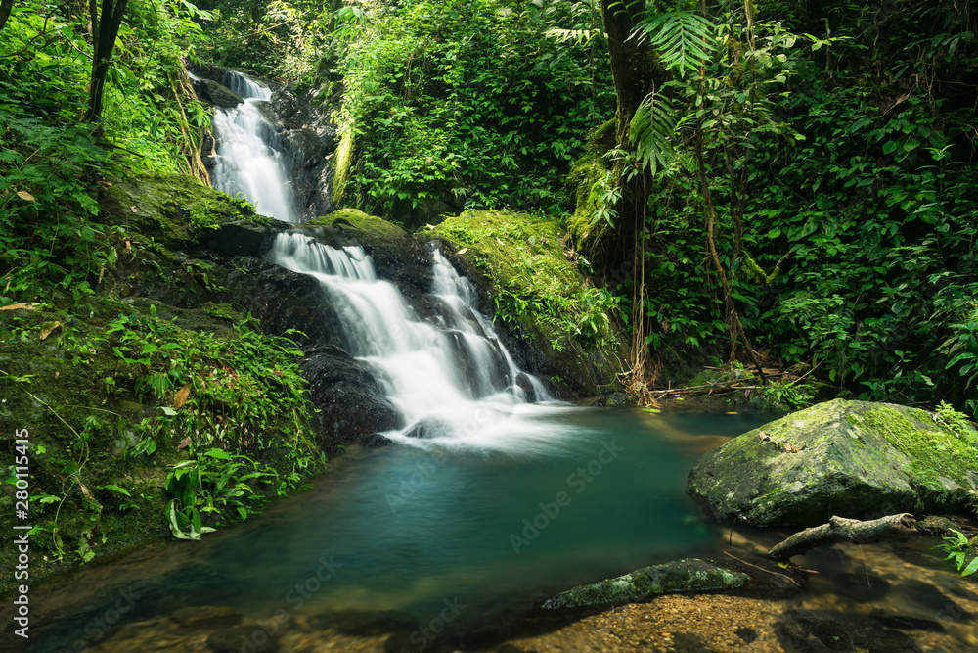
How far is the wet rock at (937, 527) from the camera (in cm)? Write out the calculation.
Edge pixels: (916, 523), (958, 528)
True size ≈ 25.5 cm
Apparent size = √((958 - 916)² + (528 - 523)²) = 42 px
Focal length ≈ 520 px
Distance = focal length · true size / apparent size = 520 · 25.5 / 42 = 315.7 cm
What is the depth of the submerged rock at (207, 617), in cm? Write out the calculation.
Edge pixels: (171, 617), (242, 617)
True size ≈ 32.5 cm
Apparent size = 242 - 171 = 71 px
Distance = focal length · true size / apparent size = 520 · 32.5 / 71 = 238.0 cm
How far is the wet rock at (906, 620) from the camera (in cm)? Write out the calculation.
Edge pixels: (869, 615), (944, 629)
True size ≈ 33.9 cm
Apparent size = √((944 - 869)² + (629 - 615)²) = 76 px
Distance = focal length · true size / apparent size = 520 · 33.9 / 76 = 231.9 cm
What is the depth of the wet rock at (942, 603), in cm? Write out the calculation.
Edge pixels: (907, 582), (972, 619)
True size ≈ 35.8 cm
Apparent size = √((972 - 907)² + (619 - 582)²) = 75 px
Distance = focal length · true size / apparent size = 520 · 35.8 / 75 = 248.2 cm
